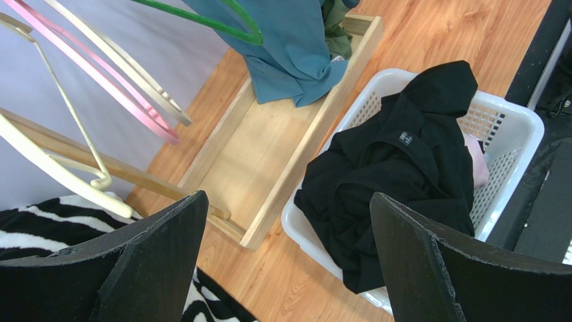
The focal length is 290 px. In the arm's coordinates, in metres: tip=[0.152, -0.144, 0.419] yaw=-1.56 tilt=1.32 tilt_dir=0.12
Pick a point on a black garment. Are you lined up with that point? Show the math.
Black garment: at (400, 157)
Where the gripper would land if it went straight down: (367, 258)
Error right in the image ≈ 0.060 m
Error up in the image ≈ 0.124 m
Image right, in the arm's axes = (cos(yaw), sin(yaw)) = (cos(-1.56), sin(-1.56)) = (0.011, -1.000)
Image up, in the arm's axes = (-sin(yaw), cos(yaw)) = (1.000, 0.011)
Move = error right × image right + error up × image up = 0.060 × (0.011, -1.000) + 0.124 × (1.000, 0.011) = (0.125, -0.059) m
Target = tip + move = (0.152, -0.144) + (0.125, -0.059) = (0.277, -0.203) m
Length of the move = √(0.125² + (-0.059)²) = 0.138 m
Lined up (within 0.02 m)? 0.138 ≥ 0.02, so no
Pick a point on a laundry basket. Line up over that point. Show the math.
Laundry basket: at (503, 124)
Where the gripper would land if it went straight down: (367, 258)
Error right in the image ≈ 0.216 m
Error up in the image ≈ 0.196 m
Image right, in the arm's axes = (cos(yaw), sin(yaw)) = (cos(-1.56), sin(-1.56)) = (0.011, -1.000)
Image up, in the arm's axes = (-sin(yaw), cos(yaw)) = (1.000, 0.011)
Move = error right × image right + error up × image up = 0.216 × (0.011, -1.000) + 0.196 × (1.000, 0.011) = (0.198, -0.214) m
Target = tip + move = (0.152, -0.144) + (0.198, -0.214) = (0.350, -0.358) m
Length of the move = √(0.198² + (-0.214)²) = 0.292 m
Already lined up (within 0.02 m)? 0.292 ≥ 0.02, so no
